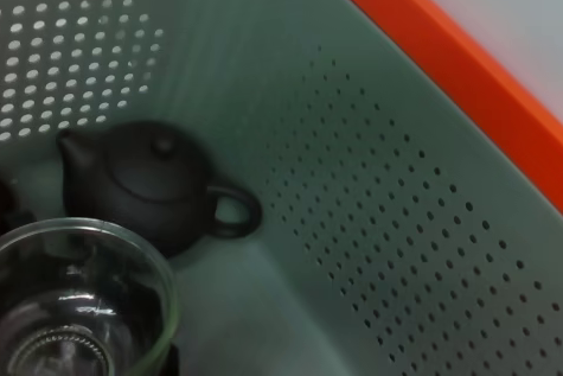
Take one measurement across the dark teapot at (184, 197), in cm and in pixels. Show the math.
Actual size ≈ 11.5 cm
Edges: (59, 145), (256, 227)
Size in pixels = √((256 - 59)² + (227 - 145)²) = 213 px
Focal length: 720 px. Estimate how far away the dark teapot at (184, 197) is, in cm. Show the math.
Depth = focal length · actual size / size in pixels = 720 · 11.5 / 213 = 38.9 cm
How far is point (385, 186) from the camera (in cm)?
33.6
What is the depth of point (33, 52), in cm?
33.9
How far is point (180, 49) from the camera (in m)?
0.387
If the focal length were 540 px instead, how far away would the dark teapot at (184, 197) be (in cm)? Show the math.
Depth = focal length · actual size / size in pixels = 540 · 11.5 / 213 = 29.2 cm
